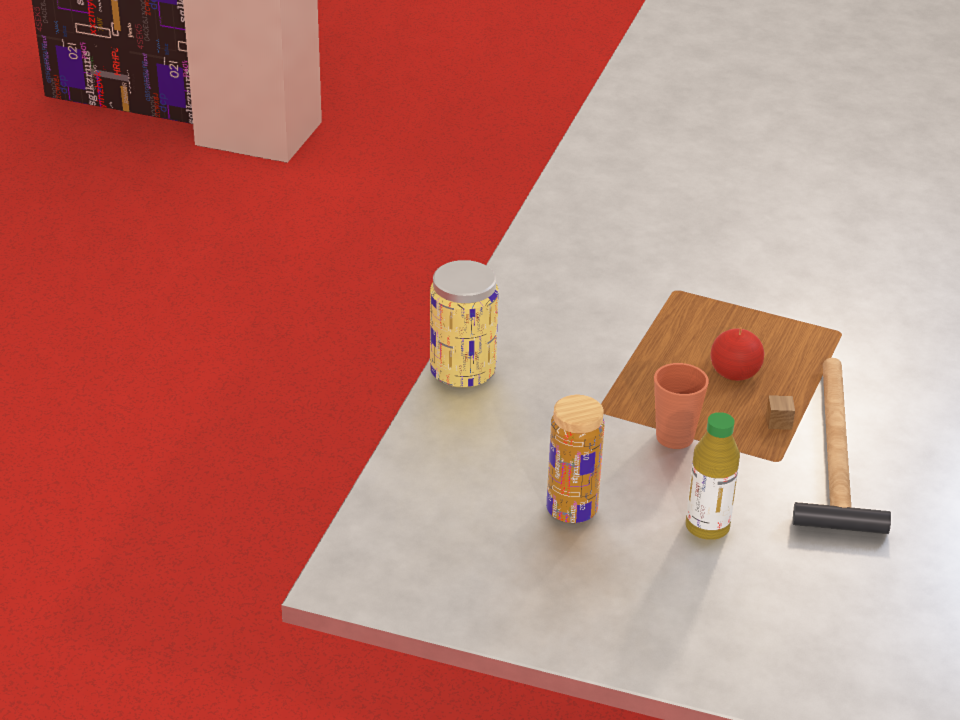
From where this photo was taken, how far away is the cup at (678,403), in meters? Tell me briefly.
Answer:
2.15 meters.
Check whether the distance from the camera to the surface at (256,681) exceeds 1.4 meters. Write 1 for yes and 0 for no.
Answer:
1
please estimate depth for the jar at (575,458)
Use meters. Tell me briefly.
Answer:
Close to 2.02 meters.
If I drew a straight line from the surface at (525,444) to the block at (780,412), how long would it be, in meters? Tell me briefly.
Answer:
Close to 0.32 meters.
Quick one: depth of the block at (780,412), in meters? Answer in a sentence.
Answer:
It's roughly 2.22 meters from the lens.
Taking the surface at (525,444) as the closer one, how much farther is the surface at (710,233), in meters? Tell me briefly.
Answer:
0.40 meters farther.
